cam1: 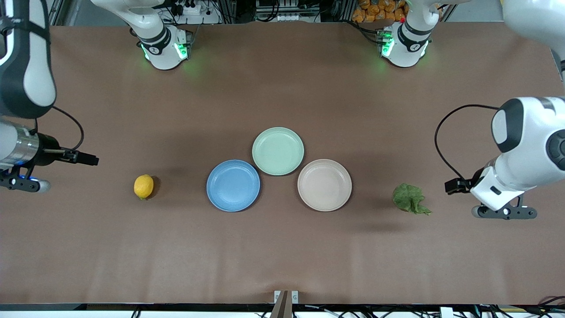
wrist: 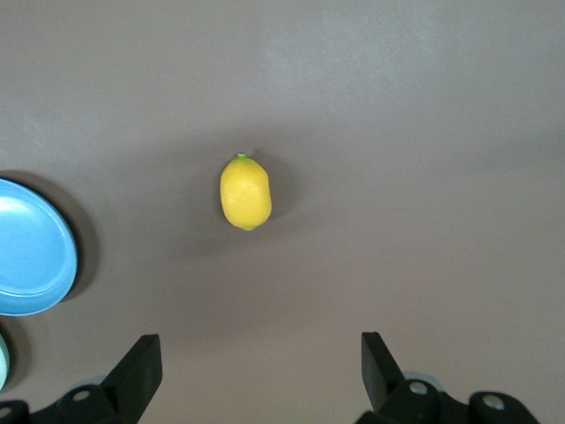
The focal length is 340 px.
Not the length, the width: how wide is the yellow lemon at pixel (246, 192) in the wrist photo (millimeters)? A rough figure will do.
Roughly 59 mm.

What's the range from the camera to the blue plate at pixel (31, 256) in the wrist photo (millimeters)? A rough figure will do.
Roughly 466 mm.

